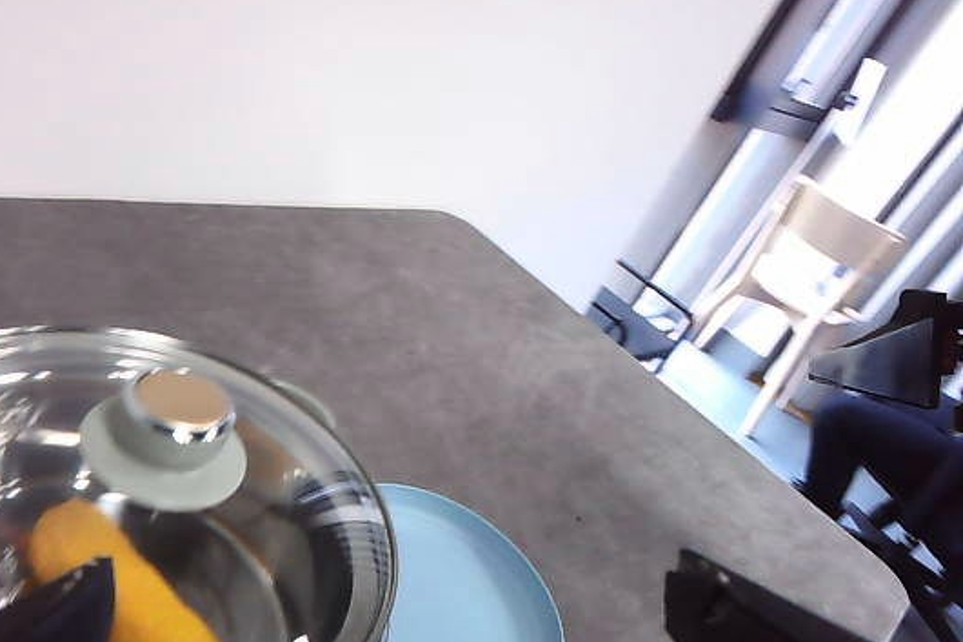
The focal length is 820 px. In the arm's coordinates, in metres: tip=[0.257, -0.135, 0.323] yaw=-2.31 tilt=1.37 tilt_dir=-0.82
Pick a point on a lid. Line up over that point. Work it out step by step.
Lid: at (173, 448)
Spot straight below the gripper: below the image
Offset right in the image ≈ -0.049 m
Offset up in the image ≈ 0.172 m
Image right, in the arm's axes = (cos(yaw), sin(yaw)) = (cos(-2.31), sin(-2.31)) = (-0.674, -0.739)
Image up, in the arm's axes = (-sin(yaw), cos(yaw)) = (0.739, -0.674)
Move = offset right × image right + offset up × image up = -0.049 × (-0.674, -0.739) + 0.172 × (0.739, -0.674) = (0.160, -0.080) m
Goal = tip + move = (0.257, -0.135) + (0.160, -0.080) = (0.417, -0.215) m
Length of the move = √(0.160² + (-0.080)²) = 0.179 m
Already lined up (within 0.02 m)? 0.179 ≥ 0.02, so no
